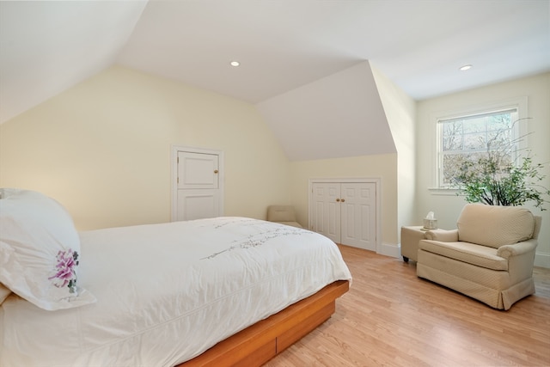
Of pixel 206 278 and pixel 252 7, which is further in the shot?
pixel 252 7

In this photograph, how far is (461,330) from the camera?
1729 millimetres

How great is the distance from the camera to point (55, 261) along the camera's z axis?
2.88 feet

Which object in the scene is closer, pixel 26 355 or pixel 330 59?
pixel 26 355

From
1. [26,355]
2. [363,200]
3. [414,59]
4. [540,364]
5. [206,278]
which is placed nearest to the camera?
[26,355]

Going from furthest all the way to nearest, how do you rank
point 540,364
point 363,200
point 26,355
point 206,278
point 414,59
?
1. point 363,200
2. point 414,59
3. point 540,364
4. point 206,278
5. point 26,355

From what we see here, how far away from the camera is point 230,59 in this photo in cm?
271

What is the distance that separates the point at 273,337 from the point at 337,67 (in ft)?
9.77

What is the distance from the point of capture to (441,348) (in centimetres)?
154

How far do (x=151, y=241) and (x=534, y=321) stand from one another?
122 inches

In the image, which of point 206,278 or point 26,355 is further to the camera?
point 206,278

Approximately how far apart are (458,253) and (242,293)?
231 centimetres

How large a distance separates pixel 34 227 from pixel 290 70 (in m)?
2.90

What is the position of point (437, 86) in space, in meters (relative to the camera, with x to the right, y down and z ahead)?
(2.44, -1.46, 3.38)

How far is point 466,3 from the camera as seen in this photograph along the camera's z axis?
1835mm

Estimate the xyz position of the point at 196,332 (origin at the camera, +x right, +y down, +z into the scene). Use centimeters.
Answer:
(-37, 70, 107)

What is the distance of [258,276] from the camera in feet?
4.40

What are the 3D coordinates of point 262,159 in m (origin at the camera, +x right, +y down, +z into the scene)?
(-0.25, -0.48, 4.46)

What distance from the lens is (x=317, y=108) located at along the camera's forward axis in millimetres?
3662

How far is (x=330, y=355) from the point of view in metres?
1.49

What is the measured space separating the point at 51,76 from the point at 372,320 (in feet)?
11.2

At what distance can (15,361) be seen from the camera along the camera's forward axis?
72 centimetres

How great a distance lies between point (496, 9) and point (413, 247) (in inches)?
101
